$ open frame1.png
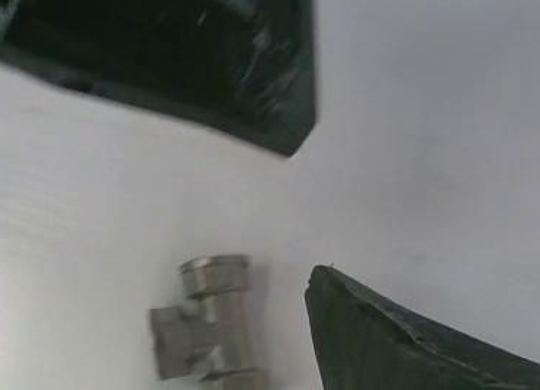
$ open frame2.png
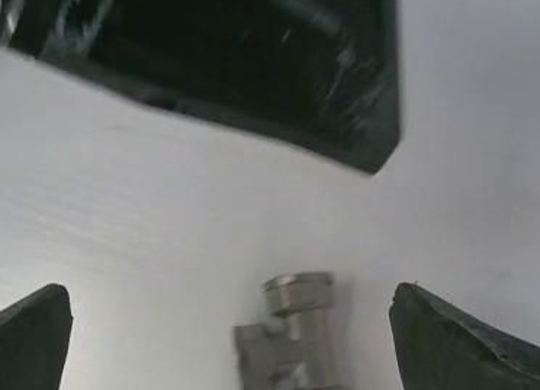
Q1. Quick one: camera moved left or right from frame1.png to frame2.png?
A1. left

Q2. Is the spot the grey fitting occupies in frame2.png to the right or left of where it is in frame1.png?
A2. right

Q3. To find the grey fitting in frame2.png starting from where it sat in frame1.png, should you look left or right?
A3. right

